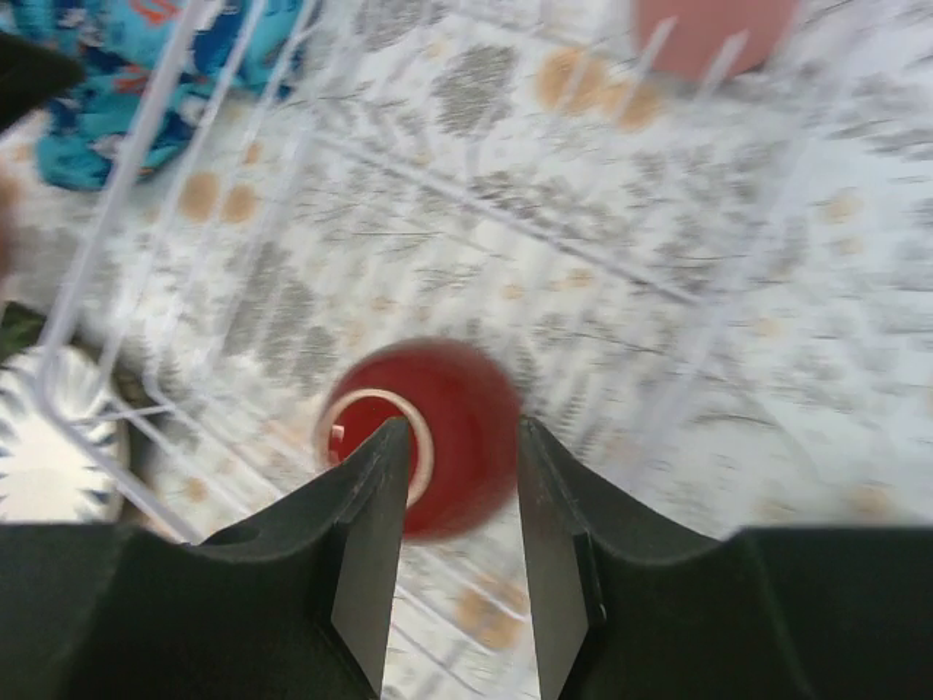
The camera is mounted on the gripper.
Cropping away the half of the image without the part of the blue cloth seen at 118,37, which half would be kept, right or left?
left
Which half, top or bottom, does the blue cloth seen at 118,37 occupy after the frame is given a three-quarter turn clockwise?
bottom
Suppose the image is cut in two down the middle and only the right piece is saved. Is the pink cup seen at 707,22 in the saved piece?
yes
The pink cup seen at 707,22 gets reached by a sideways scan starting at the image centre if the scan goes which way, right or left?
right
